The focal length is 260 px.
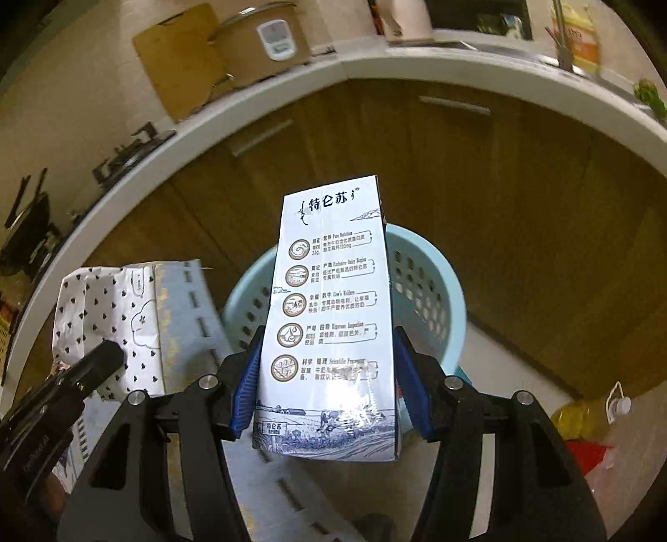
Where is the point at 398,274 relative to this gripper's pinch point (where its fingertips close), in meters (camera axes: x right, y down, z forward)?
(0.088, -0.033, 0.210)

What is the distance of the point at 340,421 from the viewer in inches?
3.04

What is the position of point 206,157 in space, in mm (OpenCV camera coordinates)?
(-233, -212, 402)

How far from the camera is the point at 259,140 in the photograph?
1.464 feet

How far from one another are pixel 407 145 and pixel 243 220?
404mm

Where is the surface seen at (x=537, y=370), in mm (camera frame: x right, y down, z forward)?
(682, 328, 603)

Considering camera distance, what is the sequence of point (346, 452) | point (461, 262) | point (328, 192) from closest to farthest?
point (346, 452) < point (328, 192) < point (461, 262)

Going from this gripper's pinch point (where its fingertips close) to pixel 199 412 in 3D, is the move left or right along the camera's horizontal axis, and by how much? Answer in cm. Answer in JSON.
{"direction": "left", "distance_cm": 4.0}

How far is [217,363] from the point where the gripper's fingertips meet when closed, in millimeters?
117

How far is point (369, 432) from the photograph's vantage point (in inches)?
2.88

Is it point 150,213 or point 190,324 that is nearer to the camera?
point 190,324

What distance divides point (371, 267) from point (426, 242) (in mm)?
191

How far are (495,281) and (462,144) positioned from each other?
0.36 meters

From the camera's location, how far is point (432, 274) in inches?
10.36

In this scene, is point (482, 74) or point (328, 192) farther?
point (482, 74)

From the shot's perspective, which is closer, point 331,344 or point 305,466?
point 331,344

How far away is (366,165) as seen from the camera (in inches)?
26.25

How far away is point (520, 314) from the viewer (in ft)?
1.79

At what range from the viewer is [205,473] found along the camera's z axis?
40mm

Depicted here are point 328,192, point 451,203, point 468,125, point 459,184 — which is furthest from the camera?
point 451,203

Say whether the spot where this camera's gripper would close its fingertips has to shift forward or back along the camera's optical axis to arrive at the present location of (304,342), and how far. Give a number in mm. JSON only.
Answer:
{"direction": "back", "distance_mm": 32}

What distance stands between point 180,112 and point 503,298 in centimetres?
120.4

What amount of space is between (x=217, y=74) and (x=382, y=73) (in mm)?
689

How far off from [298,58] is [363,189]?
67.4 centimetres

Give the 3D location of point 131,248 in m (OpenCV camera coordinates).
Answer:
(-0.388, -0.044, 0.385)

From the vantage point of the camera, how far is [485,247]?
52.6 cm

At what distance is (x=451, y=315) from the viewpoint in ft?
0.71
